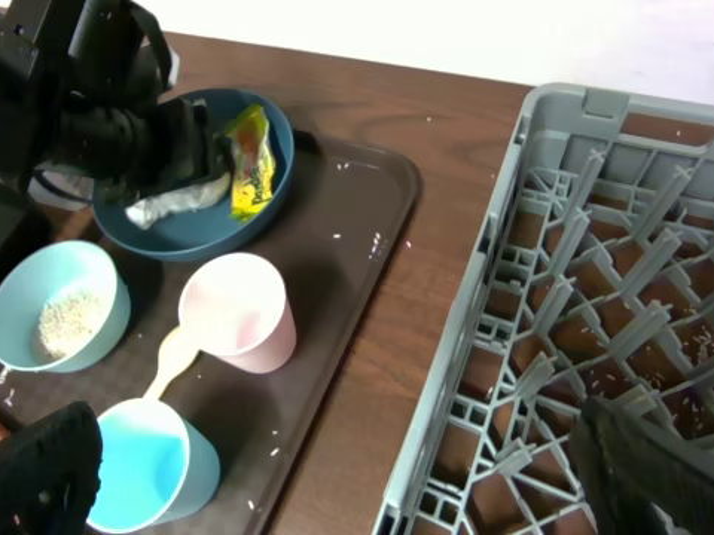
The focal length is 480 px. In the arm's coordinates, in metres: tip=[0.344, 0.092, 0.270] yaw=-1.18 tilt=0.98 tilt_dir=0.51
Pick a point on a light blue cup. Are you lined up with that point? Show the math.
Light blue cup: pixel (72, 265)
Spot straight below the gripper: (388, 511)
Gap right in the picture ≈ -0.284 m
Gap up in the picture ≈ 0.208 m
Picture right, in the arm's axes = (cos(yaw), sin(yaw)) = (cos(-1.18), sin(-1.18)) = (0.381, -0.925)
Picture up, in the arm's axes = (-sin(yaw), cos(yaw)) = (0.925, 0.381)
Move = gap right × picture right + gap up × picture up = -0.284 × (0.381, -0.925) + 0.208 × (0.925, 0.381) = (0.084, 0.342) m
Target = tip + move = (0.344, 0.092) + (0.084, 0.342) = (0.428, 0.434) m
Length of the move = √(0.084² + 0.342²) = 0.352 m
Lined up (within 0.02 m)? 0.352 ≥ 0.02, so no
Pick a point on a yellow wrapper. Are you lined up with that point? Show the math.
Yellow wrapper: pixel (247, 131)
Spot straight below the gripper: (388, 511)
Gap right in the picture ≈ -0.124 m
Gap up in the picture ≈ 0.341 m
Picture right, in the arm's axes = (cos(yaw), sin(yaw)) = (cos(-1.18), sin(-1.18)) = (0.381, -0.925)
Picture up, in the arm's axes = (-sin(yaw), cos(yaw)) = (0.925, 0.381)
Move = gap right × picture right + gap up × picture up = -0.124 × (0.381, -0.925) + 0.341 × (0.925, 0.381) = (0.268, 0.245) m
Target = tip + move = (0.344, 0.092) + (0.268, 0.245) = (0.612, 0.337) m
Length of the move = √(0.268² + 0.245²) = 0.363 m
Lined up (within 0.02 m)? 0.363 ≥ 0.02, so no
